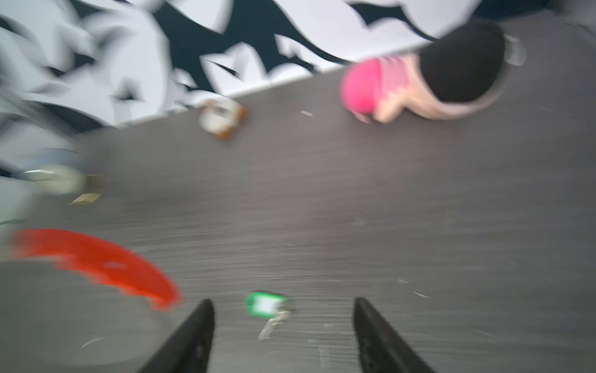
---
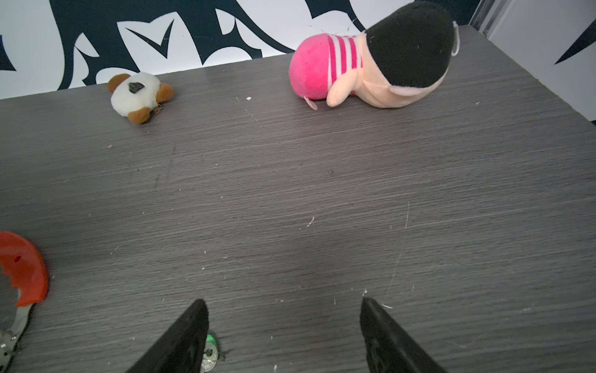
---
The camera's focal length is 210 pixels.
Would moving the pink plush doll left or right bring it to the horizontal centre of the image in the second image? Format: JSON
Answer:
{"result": "left"}
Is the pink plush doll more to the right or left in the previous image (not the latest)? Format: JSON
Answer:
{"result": "right"}
